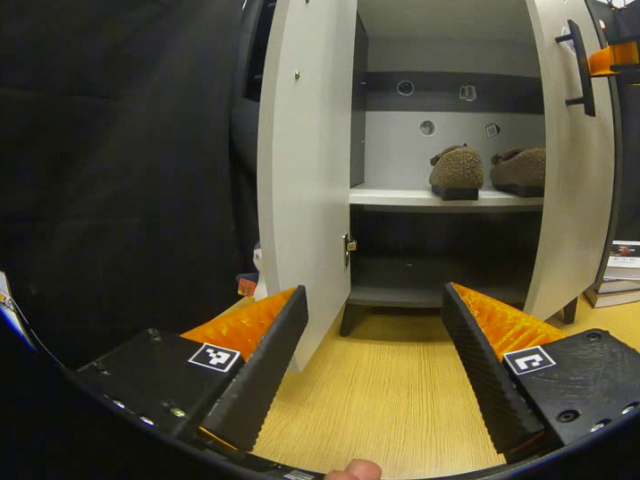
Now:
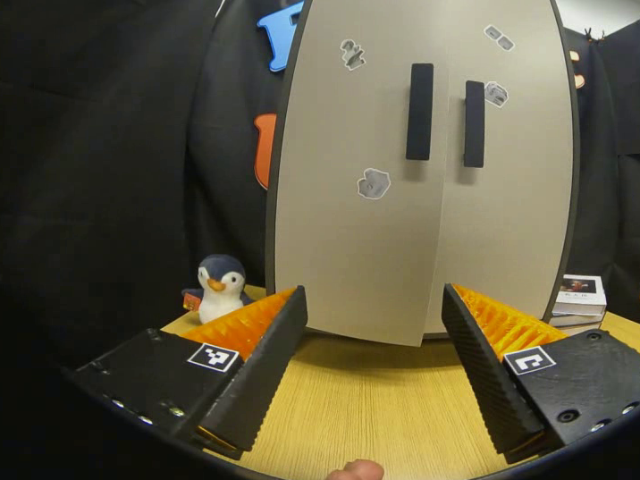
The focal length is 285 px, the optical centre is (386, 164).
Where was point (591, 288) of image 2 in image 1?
[638, 252]
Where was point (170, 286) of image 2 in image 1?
[223, 274]
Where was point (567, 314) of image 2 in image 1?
[616, 279]
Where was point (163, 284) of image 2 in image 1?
[215, 273]
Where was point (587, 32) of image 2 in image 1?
[609, 1]
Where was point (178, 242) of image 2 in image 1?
[227, 233]
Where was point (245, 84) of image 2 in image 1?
hidden
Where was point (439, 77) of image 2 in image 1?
moved
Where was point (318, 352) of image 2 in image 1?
[377, 327]
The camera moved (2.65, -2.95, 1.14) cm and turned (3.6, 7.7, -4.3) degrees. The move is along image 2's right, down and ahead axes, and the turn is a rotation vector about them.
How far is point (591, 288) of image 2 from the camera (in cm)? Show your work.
In image 1: (638, 252)
Lens distortion: too large to triangulate
Estimated depth ≈ 58.2 cm
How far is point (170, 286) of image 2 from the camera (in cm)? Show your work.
In image 1: (223, 274)
Lens distortion: too large to triangulate
Estimated depth ≈ 67.5 cm
